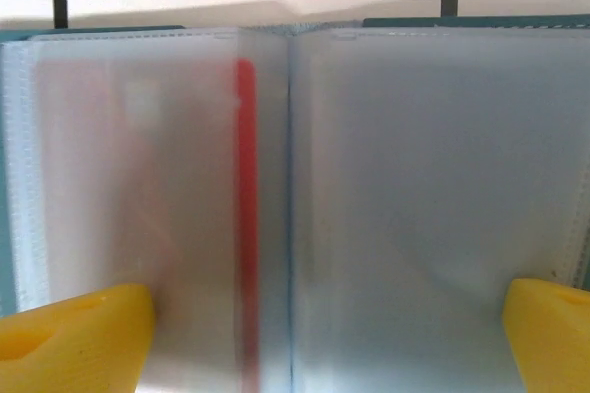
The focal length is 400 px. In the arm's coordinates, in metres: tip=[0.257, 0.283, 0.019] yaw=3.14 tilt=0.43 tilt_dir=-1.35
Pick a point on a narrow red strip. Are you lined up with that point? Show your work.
Narrow red strip: pixel (246, 214)
Where the gripper would land: (328, 303)
Gap right in the picture ≈ -0.018 m
Gap up in the picture ≈ 0.022 m
Picture right, in the arm's axes = (cos(yaw), sin(yaw)) = (cos(3.14), sin(3.14)) = (-1.000, 0.002)
Picture up, in the arm's axes = (-sin(yaw), cos(yaw)) = (-0.002, -1.000)
Move = gap right × picture right + gap up × picture up = -0.018 × (-1.000, 0.002) + 0.022 × (-0.002, -1.000) = (0.018, -0.022) m
Goal = tip + move = (0.257, 0.283) + (0.018, -0.022) = (0.275, 0.261) m
Distance to move = √(0.018² + (-0.022)²) = 0.028 m
Lined up (within 0.02 m)? 0.028 ≥ 0.02, so no
